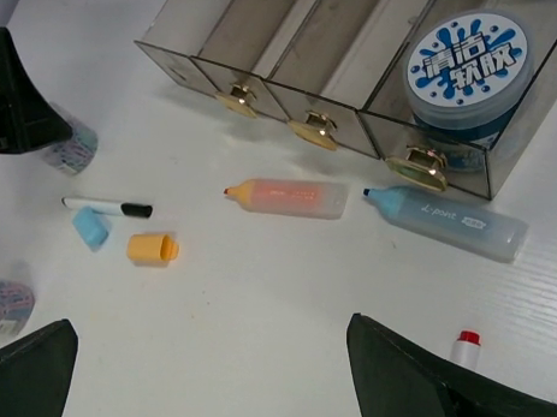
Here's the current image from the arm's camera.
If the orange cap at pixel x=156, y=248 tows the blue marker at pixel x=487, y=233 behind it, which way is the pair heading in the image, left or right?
left
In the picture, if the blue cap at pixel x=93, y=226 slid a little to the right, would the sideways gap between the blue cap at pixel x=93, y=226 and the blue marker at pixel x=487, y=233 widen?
no
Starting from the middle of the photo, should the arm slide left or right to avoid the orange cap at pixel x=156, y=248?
right
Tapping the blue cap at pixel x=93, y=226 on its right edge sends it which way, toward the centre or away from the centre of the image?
away from the centre
